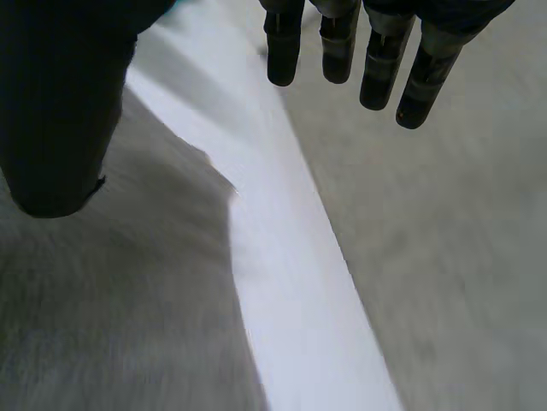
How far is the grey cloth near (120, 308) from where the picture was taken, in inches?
The depth is 7.3 in.
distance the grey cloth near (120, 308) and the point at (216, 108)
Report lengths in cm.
Around 31.8 cm.
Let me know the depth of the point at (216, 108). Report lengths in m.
Its depth is about 0.446 m.
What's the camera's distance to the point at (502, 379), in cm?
I'd say 49.3 cm.
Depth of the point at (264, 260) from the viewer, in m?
0.357 m, roughly.
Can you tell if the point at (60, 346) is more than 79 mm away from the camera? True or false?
True.
